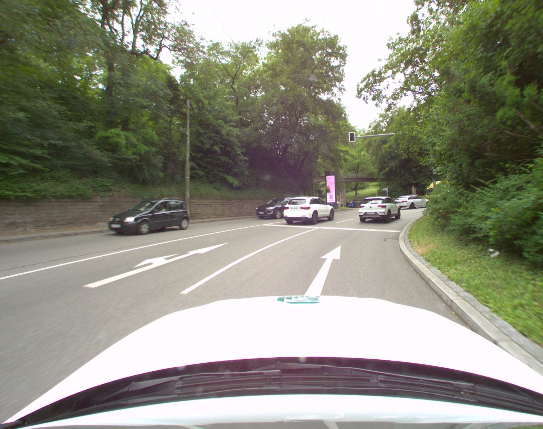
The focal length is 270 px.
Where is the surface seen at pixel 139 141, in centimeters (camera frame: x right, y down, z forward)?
(-828, -462, 1746)

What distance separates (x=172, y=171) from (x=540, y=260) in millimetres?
20533

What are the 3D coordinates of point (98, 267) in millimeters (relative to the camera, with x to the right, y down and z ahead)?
(-3618, 1088, 6114)

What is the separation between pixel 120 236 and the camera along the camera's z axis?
439 inches

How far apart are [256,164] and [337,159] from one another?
1148 centimetres

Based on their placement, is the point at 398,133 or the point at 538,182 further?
the point at 398,133

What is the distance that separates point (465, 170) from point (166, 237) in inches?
394

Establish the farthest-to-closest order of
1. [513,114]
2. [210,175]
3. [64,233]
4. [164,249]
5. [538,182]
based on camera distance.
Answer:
[210,175] > [64,233] > [164,249] > [513,114] > [538,182]

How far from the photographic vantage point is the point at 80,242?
961cm

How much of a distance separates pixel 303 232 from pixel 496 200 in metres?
8.00

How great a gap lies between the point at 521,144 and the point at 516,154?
360 millimetres

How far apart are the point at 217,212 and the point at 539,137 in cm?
2153

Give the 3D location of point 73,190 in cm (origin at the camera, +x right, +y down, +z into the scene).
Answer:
(-1003, -126, 1459)

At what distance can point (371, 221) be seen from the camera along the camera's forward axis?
16223 mm

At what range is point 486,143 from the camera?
178 inches

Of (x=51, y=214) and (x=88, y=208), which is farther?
(x=88, y=208)

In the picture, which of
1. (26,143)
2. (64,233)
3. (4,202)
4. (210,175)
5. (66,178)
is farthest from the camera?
(210,175)

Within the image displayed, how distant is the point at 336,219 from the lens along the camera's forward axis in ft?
62.1

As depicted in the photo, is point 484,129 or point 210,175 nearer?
point 484,129

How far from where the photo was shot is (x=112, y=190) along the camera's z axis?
1672 centimetres

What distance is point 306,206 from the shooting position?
15014 millimetres

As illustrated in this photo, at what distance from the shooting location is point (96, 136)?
647 inches

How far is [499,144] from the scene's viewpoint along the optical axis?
14.8 ft
